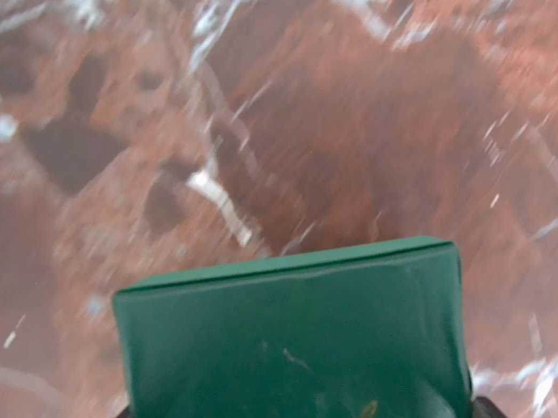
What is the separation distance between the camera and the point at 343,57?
0.121 meters

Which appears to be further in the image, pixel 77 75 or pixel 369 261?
pixel 77 75

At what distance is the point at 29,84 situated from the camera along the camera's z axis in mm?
124

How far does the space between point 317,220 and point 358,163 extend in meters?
0.023

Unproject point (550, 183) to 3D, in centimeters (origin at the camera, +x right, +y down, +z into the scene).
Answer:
(9.8, -0.9, 11.8)

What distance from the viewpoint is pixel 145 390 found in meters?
0.086

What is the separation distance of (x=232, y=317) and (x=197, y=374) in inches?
0.57

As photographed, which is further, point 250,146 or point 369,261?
point 250,146

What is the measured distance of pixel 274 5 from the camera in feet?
0.401

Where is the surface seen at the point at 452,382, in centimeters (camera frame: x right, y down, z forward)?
(4.3, 4.1, 8.4)

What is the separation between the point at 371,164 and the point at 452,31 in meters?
0.053

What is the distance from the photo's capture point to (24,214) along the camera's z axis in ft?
0.407

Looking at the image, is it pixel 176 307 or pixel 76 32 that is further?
pixel 76 32

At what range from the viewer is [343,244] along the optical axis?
120 millimetres

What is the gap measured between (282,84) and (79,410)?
11.9cm

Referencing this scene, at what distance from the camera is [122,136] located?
0.123 metres

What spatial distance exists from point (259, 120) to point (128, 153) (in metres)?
0.043

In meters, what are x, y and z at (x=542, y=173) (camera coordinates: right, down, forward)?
(0.095, -0.012, 0.119)

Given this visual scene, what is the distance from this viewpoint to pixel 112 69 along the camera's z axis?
124mm

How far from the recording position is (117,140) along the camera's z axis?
0.405 feet
